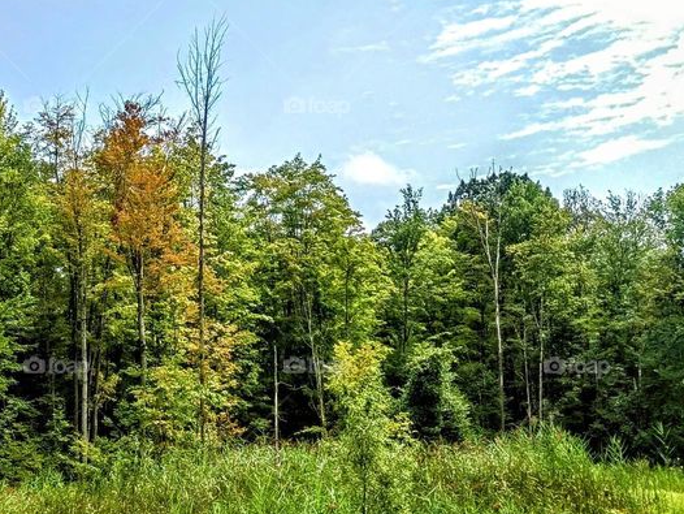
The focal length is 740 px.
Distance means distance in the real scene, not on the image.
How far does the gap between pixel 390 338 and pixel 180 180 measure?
46.6ft

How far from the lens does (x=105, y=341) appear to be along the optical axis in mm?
28004

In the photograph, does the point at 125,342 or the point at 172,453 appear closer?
the point at 172,453

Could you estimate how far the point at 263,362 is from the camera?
3177 centimetres

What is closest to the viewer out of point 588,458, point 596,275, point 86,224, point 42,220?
point 588,458

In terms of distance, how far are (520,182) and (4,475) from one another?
28.4 meters

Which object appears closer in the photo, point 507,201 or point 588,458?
point 588,458

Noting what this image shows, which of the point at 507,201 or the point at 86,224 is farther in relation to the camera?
the point at 507,201

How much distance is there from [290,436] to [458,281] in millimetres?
10937

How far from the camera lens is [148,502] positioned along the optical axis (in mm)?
14586

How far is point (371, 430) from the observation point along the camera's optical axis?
39.0 feet

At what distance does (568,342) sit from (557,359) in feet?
3.62

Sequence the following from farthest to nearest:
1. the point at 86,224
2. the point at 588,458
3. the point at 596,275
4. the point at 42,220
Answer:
the point at 596,275 → the point at 42,220 → the point at 86,224 → the point at 588,458

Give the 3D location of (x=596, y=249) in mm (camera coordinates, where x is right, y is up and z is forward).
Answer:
(12534, 488, 37908)

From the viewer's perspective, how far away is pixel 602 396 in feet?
110

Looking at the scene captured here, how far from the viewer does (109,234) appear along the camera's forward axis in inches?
901

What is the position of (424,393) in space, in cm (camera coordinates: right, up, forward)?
(340, -567, 3230)

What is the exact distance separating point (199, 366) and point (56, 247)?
10118 millimetres

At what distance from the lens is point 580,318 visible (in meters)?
34.5

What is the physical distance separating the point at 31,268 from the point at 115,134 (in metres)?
9.56

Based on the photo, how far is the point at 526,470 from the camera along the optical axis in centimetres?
1428

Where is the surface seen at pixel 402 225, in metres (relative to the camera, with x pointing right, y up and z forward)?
(3.19, 1.75, 40.28)

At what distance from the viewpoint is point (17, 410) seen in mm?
27432
